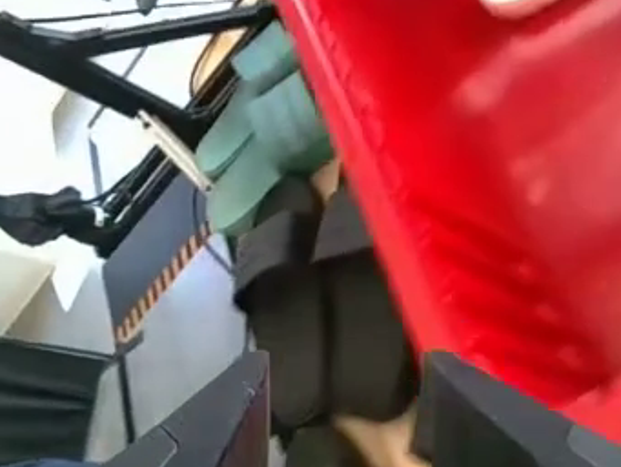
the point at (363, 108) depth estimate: 0.334 m
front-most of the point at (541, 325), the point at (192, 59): The point at (541, 325)
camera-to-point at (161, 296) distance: 2.483 m
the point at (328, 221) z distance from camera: 0.558 m
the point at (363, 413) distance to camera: 0.493 m
